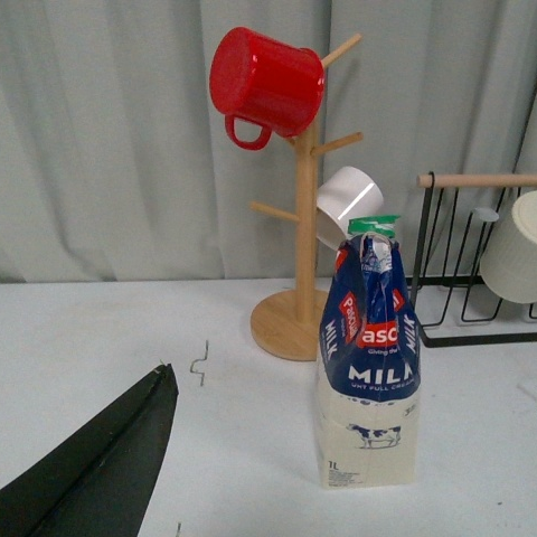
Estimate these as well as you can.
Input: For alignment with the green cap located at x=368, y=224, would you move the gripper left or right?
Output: right
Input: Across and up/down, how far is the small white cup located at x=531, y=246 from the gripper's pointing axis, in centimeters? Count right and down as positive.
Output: (+19.6, +11.3)
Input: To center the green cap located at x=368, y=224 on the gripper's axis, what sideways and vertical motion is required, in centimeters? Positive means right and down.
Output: (+2.8, +4.3)
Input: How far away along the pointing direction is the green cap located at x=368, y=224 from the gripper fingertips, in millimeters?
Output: 181
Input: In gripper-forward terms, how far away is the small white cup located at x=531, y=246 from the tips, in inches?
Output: 11.5
